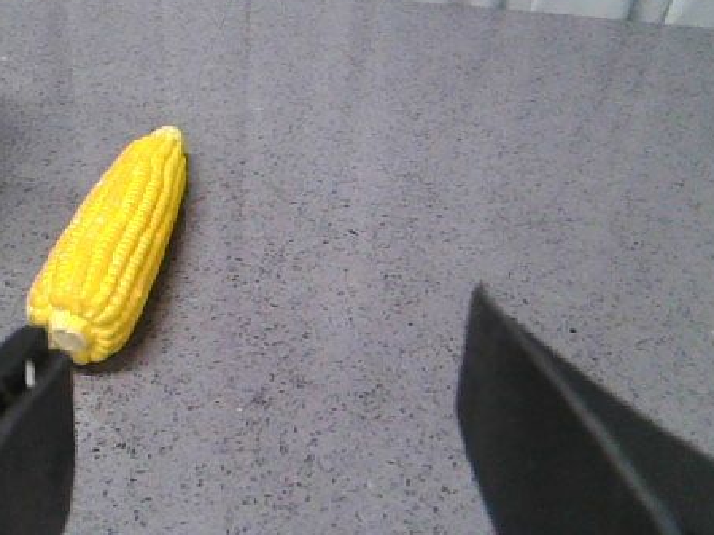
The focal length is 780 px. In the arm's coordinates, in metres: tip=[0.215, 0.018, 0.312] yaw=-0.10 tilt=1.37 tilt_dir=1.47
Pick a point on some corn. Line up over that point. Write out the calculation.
Corn: pixel (94, 282)
Spot straight below the gripper: below the image
Error right in the image ~ -0.071 m
Error up in the image ~ 0.186 m
Image right, in the arm's axes = (cos(yaw), sin(yaw)) = (cos(-0.10), sin(-0.10)) = (0.995, -0.100)
Image up, in the arm's axes = (-sin(yaw), cos(yaw)) = (0.100, 0.995)
Move = error right * image right + error up * image up = -0.071 * (0.995, -0.100) + 0.186 * (0.100, 0.995) = (-0.052, 0.192) m
Goal = tip + move = (0.215, 0.018) + (-0.052, 0.192) = (0.163, 0.210) m
Distance to move = sqrt((-0.052)**2 + 0.192**2) = 0.199 m
Lined up already (within 0.02 m)? 0.199 >= 0.02, so no
